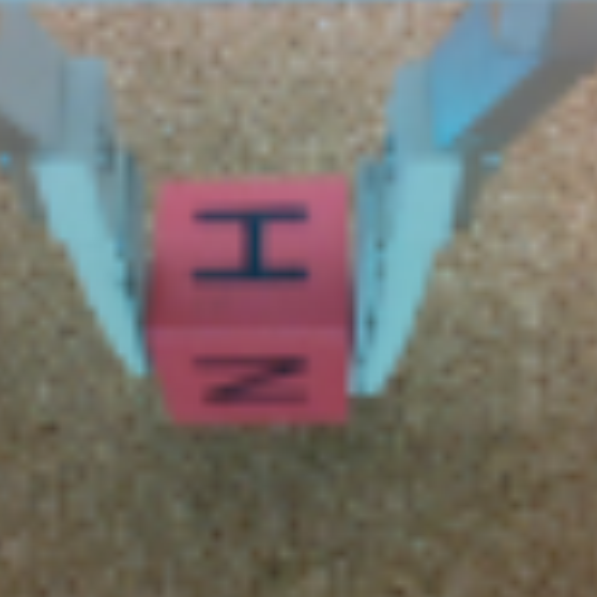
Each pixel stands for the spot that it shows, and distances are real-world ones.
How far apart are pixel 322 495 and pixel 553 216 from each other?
84 millimetres

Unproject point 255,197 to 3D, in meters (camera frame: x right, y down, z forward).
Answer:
(-0.008, -0.019, 0.190)

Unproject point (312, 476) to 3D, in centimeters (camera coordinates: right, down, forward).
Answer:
(0.3, 3.8, 21.7)

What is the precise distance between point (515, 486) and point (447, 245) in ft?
0.19

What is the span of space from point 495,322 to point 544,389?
0.060 feet

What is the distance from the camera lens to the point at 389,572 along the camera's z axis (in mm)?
208

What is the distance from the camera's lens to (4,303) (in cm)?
24.0

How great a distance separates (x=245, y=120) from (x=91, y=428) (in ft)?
0.28

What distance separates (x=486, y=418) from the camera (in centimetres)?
21.9

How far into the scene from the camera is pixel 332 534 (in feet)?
0.70

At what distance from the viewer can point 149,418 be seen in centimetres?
22.5

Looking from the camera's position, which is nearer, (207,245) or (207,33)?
(207,245)

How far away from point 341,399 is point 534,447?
43 millimetres

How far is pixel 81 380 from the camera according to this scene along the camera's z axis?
23.0 centimetres

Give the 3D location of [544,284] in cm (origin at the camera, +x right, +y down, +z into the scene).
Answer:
(5.5, -0.3, 23.0)

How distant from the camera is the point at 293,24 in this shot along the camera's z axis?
0.868 ft

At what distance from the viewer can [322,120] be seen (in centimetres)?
25.2

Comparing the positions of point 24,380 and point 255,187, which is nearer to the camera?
point 255,187

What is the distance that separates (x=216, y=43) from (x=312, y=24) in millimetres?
25

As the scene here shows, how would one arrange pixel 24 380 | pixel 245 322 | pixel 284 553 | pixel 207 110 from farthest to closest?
pixel 207 110 → pixel 24 380 → pixel 284 553 → pixel 245 322

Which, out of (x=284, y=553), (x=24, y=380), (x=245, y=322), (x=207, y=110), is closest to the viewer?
(x=245, y=322)

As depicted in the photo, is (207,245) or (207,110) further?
(207,110)

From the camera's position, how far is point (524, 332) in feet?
0.74
